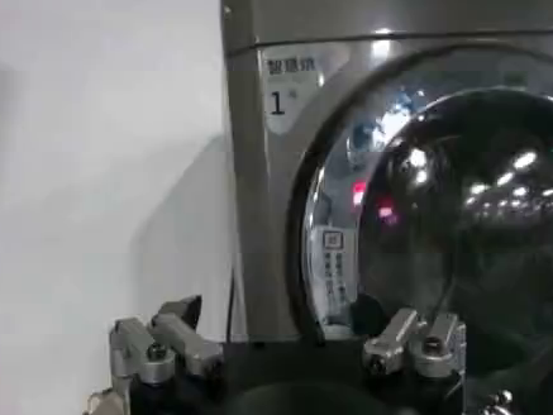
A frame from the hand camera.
**Question:** Is there a door in view?
**Answer:** Yep.

**Question:** For this image, determine the depth of the spot at [262, 1]. I need it in cm.
**Answer:** About 58.0 centimeters.

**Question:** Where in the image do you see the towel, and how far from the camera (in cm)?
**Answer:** Not found.

**Question:** From where this photo was taken, how far away is the spot at [24, 84]? I need it in cm.
**Answer:** About 121.9 centimeters.

